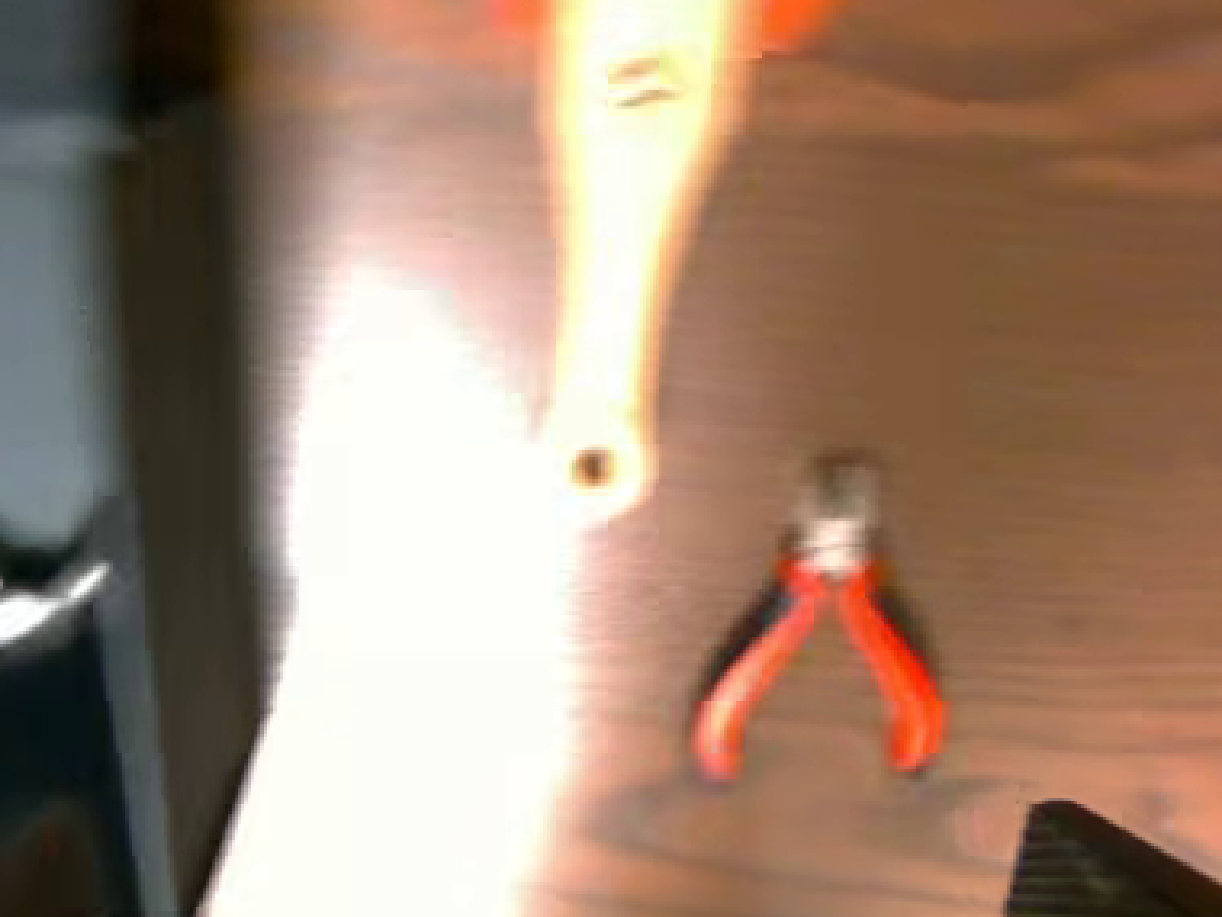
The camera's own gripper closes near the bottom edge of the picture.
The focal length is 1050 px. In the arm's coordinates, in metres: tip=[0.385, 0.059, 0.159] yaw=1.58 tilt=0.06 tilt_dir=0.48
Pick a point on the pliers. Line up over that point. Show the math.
Pliers: at (831, 567)
Spot straight below the gripper: (531, 313)
Error right in the picture: about 0.078 m
Error up in the picture: about -0.067 m
Picture right, in the arm's axes = (cos(yaw), sin(yaw)) = (cos(1.58), sin(1.58)) = (-0.009, 1.000)
Picture up, in the arm's axes = (-sin(yaw), cos(yaw)) = (-1.000, -0.009)
Move = error right * picture right + error up * picture up = 0.078 * (-0.009, 1.000) + (-0.067) * (-1.000, -0.009) = (0.066, 0.079) m
New position = tip + move = (0.385, 0.059) + (0.066, 0.079) = (0.451, 0.138) m
Length of the move = sqrt(0.066^2 + 0.079^2) = 0.103 m
Lined up to begin with (within 0.02 m)? 0.103 >= 0.02, so no
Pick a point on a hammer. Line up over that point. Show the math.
Hammer: at (17, 609)
Spot straight below the gripper: (531, 313)
Error right in the picture: about -0.141 m
Error up in the picture: about -0.082 m
Picture right, in the arm's axes = (cos(yaw), sin(yaw)) = (cos(1.58), sin(1.58)) = (-0.009, 1.000)
Picture up, in the arm's axes = (-sin(yaw), cos(yaw)) = (-1.000, -0.009)
Move = error right * picture right + error up * picture up = -0.141 * (-0.009, 1.000) + (-0.082) * (-1.000, -0.009) = (0.083, -0.140) m
New position = tip + move = (0.385, 0.059) + (0.083, -0.140) = (0.468, -0.081) m
Length of the move = sqrt(0.083^2 + (-0.140)^2) = 0.163 m
Lined up to begin with (within 0.02 m)? 0.163 >= 0.02, so no
